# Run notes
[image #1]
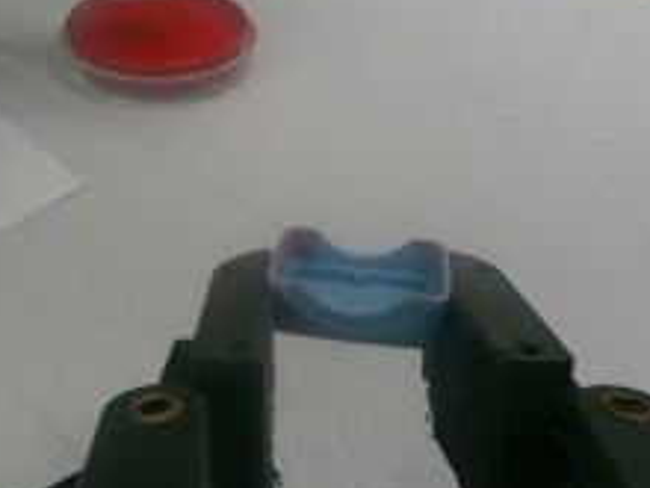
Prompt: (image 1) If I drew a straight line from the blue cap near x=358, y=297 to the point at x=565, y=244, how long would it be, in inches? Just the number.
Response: 6.0

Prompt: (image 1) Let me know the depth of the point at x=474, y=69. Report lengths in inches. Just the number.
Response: 11.5

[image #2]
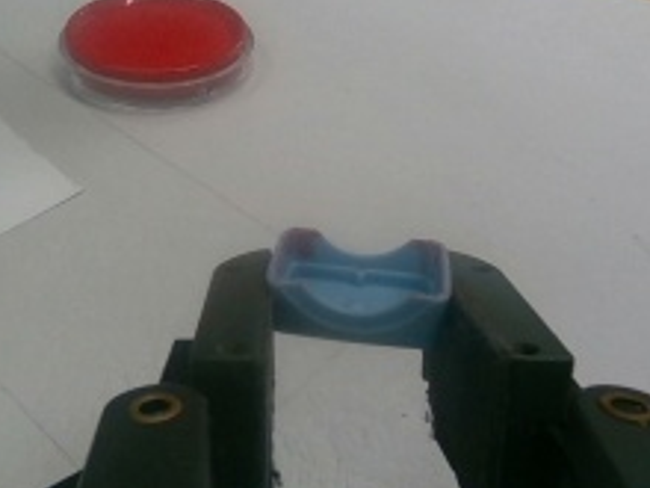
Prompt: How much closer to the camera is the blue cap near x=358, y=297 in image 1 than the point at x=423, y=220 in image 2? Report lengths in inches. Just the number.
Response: 5.4

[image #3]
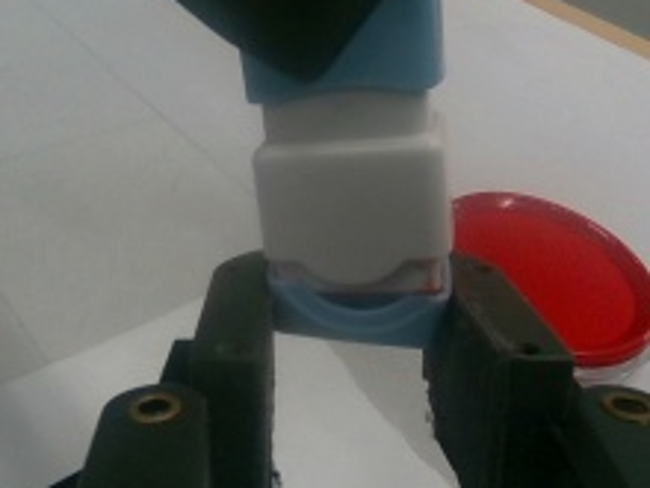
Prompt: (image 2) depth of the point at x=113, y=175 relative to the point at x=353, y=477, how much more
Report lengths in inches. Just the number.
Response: 2.8

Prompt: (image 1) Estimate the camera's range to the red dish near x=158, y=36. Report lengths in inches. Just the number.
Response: 10.3

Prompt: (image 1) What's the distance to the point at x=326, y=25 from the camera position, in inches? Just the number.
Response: 12.2

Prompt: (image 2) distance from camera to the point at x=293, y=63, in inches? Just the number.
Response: 11.3

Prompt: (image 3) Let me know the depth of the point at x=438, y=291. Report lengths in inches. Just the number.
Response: 3.5

